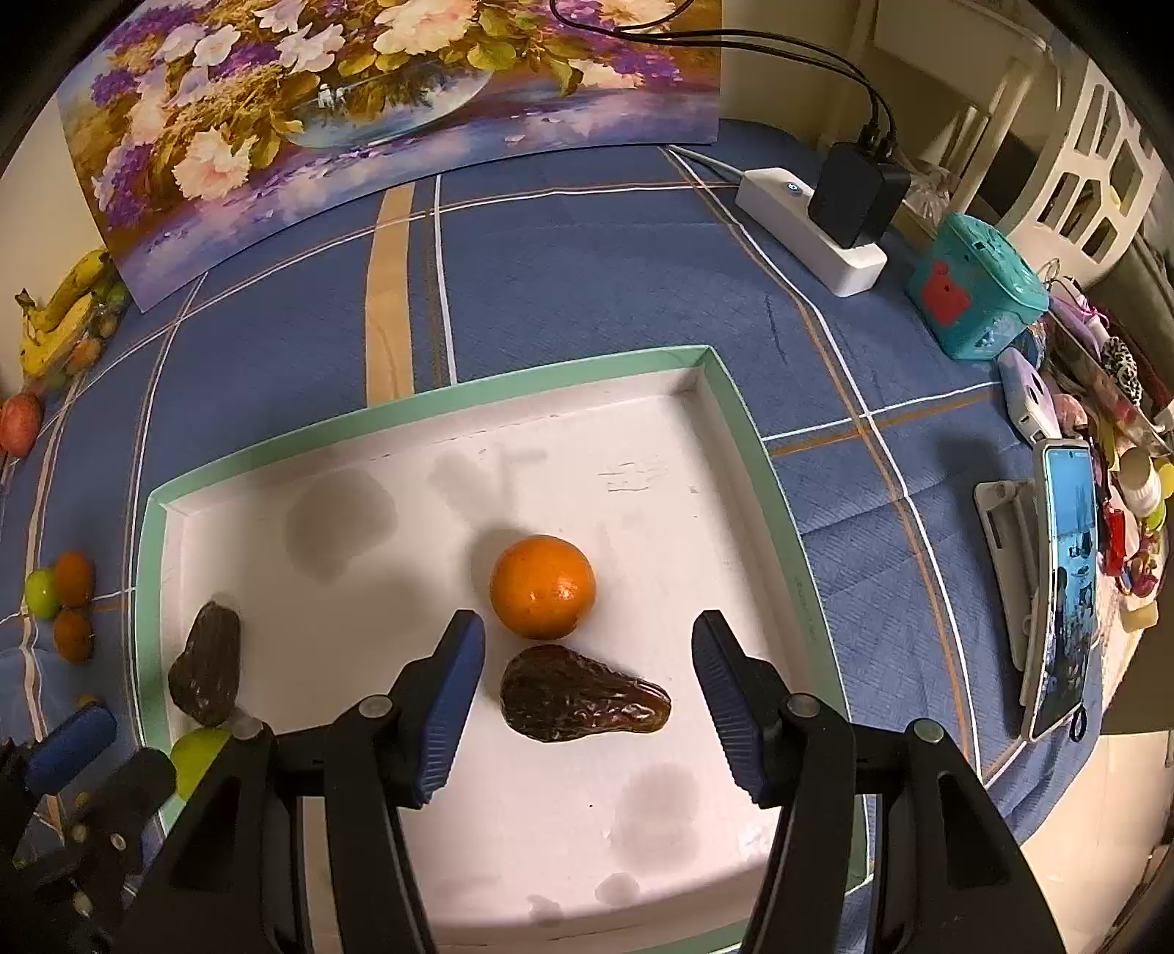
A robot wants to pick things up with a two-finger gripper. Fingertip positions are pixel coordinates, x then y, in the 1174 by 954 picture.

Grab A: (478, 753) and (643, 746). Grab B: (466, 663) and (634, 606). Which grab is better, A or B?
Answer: B

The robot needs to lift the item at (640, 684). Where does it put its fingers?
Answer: [[473, 647], [633, 633]]

